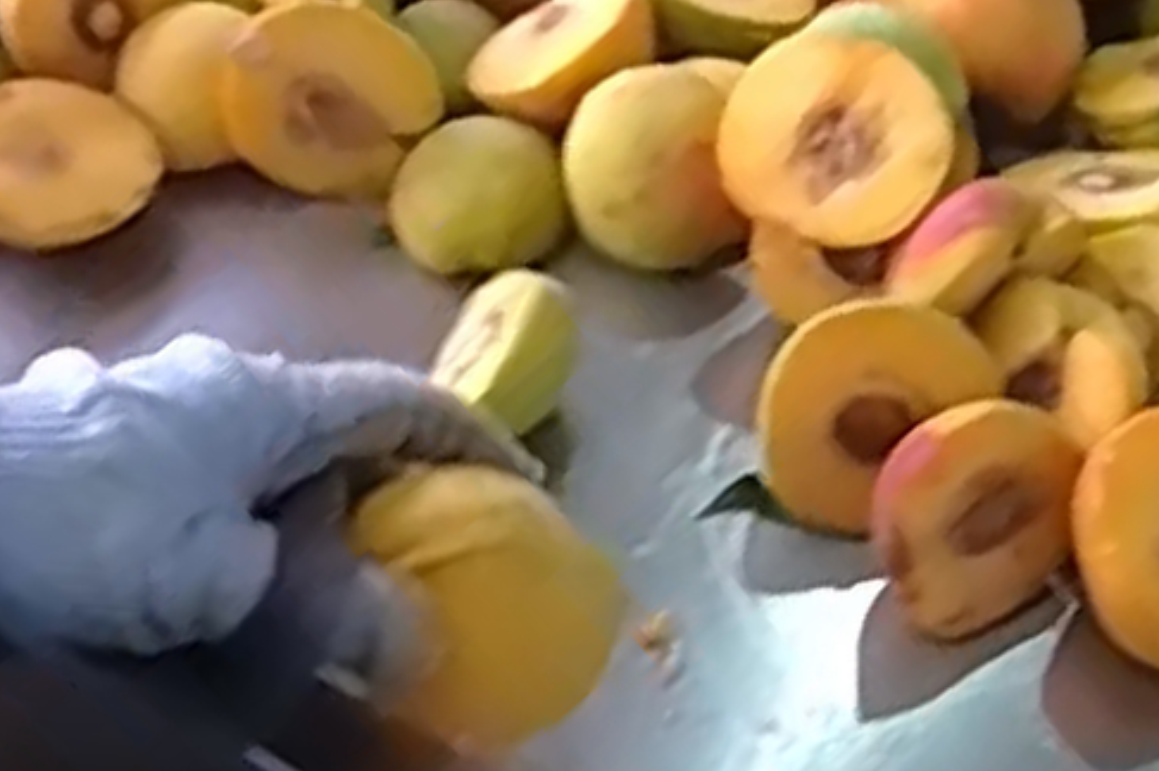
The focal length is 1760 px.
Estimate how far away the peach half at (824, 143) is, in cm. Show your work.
Edge pixels: (751, 225), (918, 59)
Real span ≈ 7.3 cm
Apparent span = sqrt((918 - 751)^2 + (225 - 59)^2) = 235 px
Distance from the camera = focal length * real span / apparent span = 1760 * 7.3 / 235 = 54.7 cm
